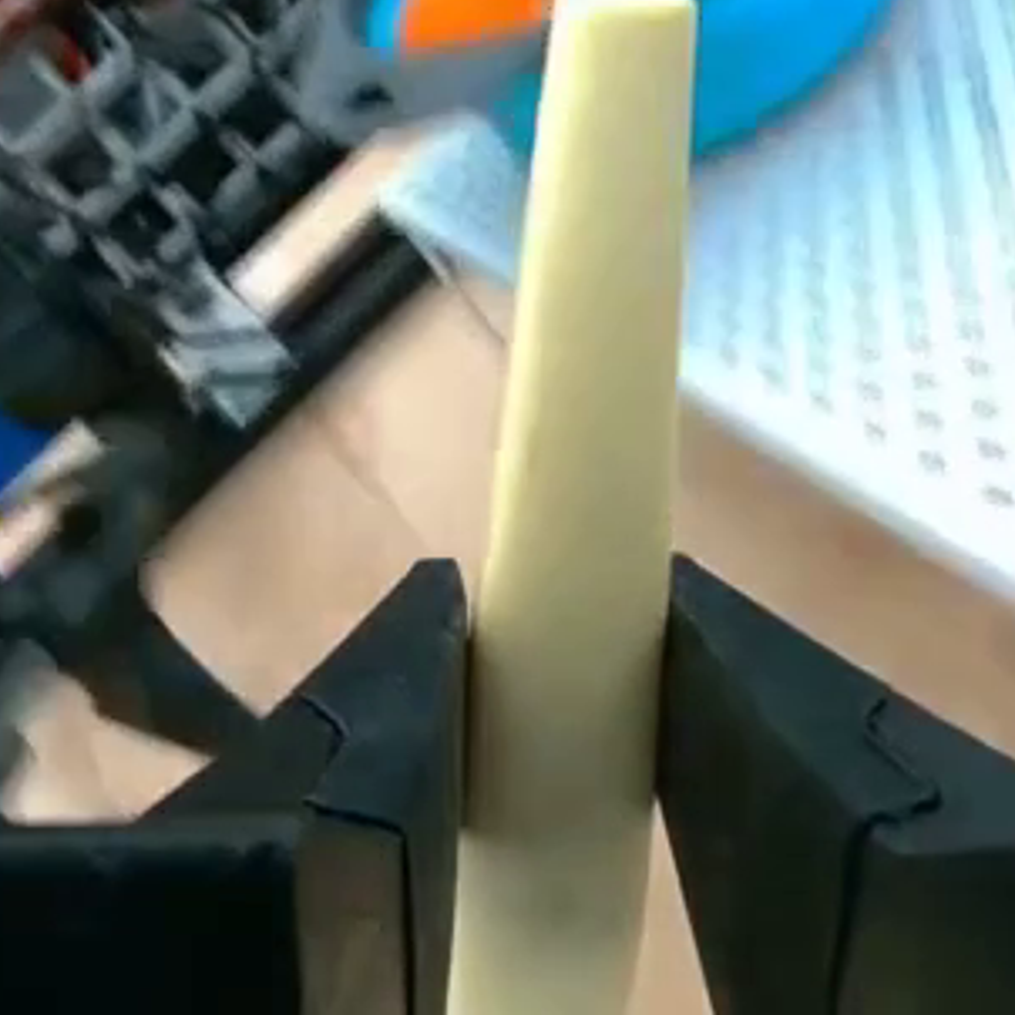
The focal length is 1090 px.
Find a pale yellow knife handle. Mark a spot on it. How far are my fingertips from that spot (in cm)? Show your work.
Where the fingertips would meet: at (544, 602), depth ≈ 10.9 cm
Pale yellow knife handle: at (579, 559), depth ≈ 9.1 cm
Ahead = object depth - fingertip depth = 9.1 - 10.9 = -1.8 cm
Right of the fingertips ≈ 0.1 cm
Down from the fingertips ≈ -0.7 cm
Straight-line distance = sqrt(ahead^2 + right^2 + down^2) = sqrt((-1.8)^2 + 0.1^2 + (-0.7)^2) = 1.9 cm
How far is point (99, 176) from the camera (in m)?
2.06
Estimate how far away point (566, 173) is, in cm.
10.0
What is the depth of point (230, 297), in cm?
70.7
